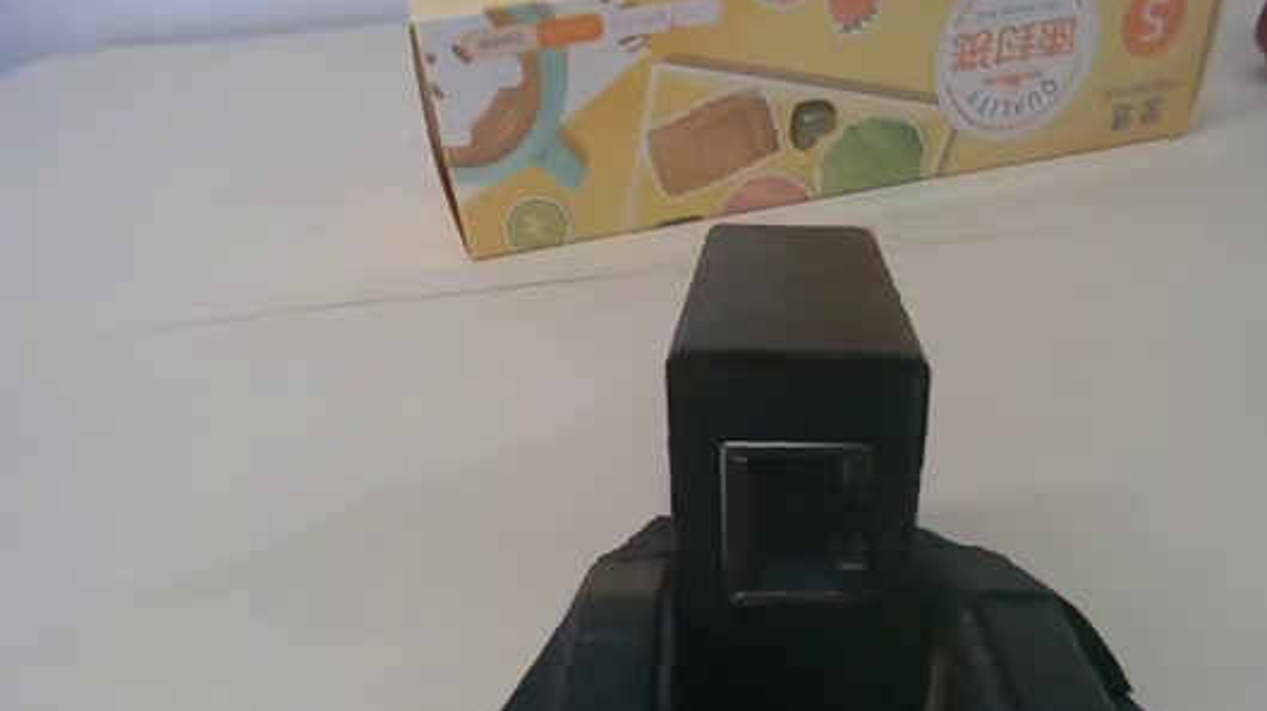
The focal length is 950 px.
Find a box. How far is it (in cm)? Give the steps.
Location: (734, 77)
Endpoints: (430, 125), (1216, 4)
Span in pixels = √((1216 - 430)² + (125 - 4)²) = 795 px
True span ≈ 20.4 cm
Depth = focal length × true span / span in pixels = 950 × 20.4 / 795 = 24.4 cm
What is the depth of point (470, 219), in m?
0.233
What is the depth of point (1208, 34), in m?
0.250
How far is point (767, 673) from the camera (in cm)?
7.9
